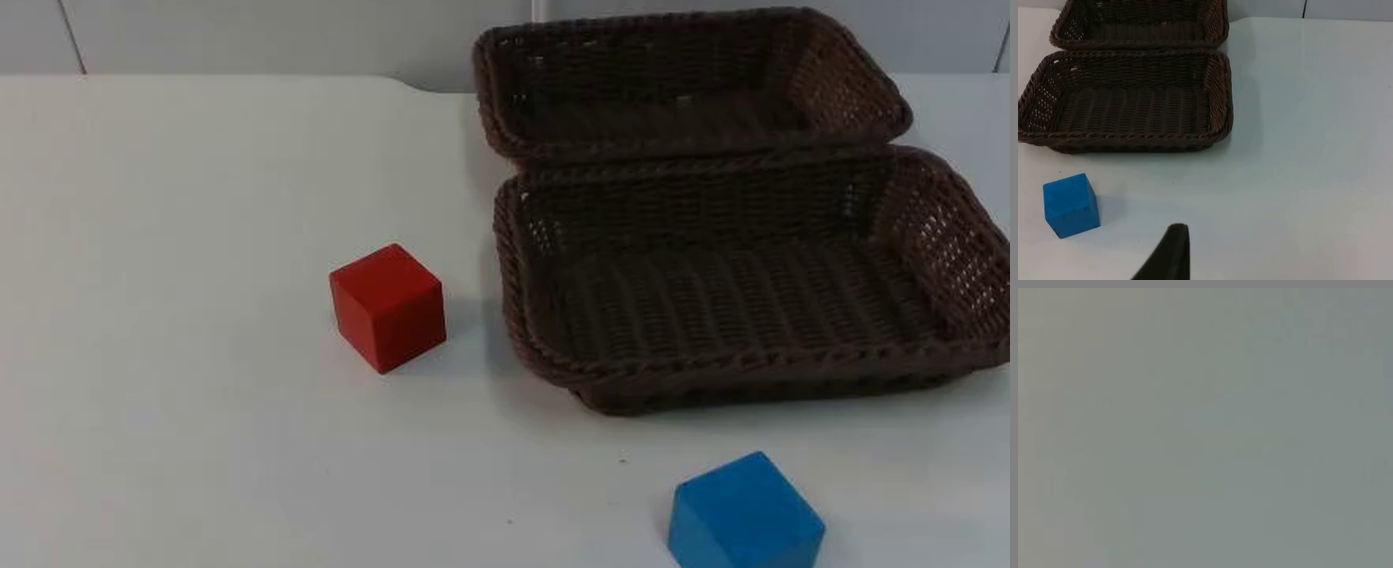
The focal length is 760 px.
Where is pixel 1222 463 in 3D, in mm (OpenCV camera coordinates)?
(12, 25, 535)

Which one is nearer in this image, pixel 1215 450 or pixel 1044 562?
pixel 1044 562

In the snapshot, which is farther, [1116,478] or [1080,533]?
[1116,478]

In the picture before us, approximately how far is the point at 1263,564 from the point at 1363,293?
29.4cm

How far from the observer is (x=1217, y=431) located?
22.01 inches

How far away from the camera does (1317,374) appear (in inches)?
23.36

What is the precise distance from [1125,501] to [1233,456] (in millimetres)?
82

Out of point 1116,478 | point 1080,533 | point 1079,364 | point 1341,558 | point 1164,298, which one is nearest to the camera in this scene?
point 1341,558

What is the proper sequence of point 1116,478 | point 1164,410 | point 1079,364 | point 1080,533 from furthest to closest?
1. point 1079,364
2. point 1164,410
3. point 1116,478
4. point 1080,533

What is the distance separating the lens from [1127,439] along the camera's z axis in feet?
1.845

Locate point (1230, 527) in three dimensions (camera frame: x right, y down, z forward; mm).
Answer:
(16, 65, 495)

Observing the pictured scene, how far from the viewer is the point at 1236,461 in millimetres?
536

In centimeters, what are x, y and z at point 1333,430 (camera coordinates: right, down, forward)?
(9.3, 0.2, 54.9)

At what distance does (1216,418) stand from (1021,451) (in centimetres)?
14.3

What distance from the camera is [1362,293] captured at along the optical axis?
66.2 centimetres

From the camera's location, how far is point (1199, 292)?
0.685 metres

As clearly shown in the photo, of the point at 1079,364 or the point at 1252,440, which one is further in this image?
the point at 1079,364

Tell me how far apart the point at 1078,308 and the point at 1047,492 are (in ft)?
0.690

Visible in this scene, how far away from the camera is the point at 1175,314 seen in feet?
2.179

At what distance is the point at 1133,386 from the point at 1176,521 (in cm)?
14.2

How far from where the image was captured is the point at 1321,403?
570mm

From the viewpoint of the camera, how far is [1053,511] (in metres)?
0.519

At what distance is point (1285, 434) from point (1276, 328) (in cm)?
12.3
